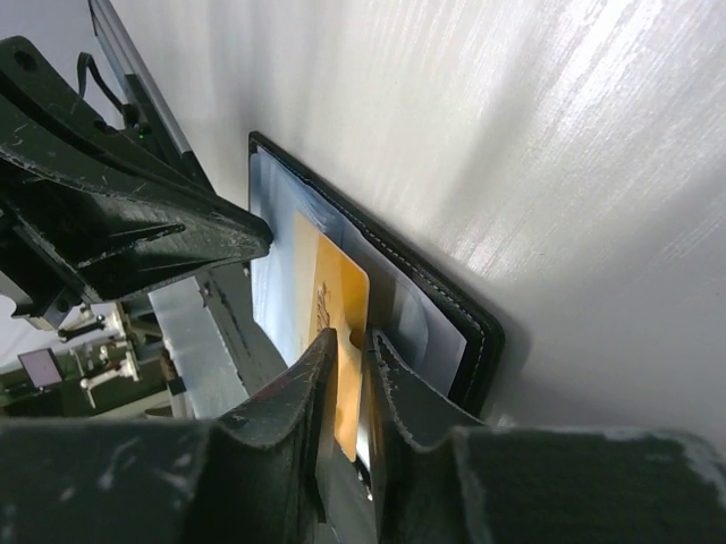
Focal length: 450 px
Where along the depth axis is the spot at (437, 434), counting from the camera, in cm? I'd say 6.8 cm.
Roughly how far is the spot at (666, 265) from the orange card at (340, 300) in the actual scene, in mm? Straight line: 97 mm.
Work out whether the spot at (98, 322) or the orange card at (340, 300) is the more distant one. I think the spot at (98, 322).
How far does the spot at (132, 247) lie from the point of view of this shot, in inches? 7.5 in, roughly.
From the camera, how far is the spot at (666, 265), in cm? Roughly 7.2 cm.
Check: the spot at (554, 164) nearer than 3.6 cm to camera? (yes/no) No
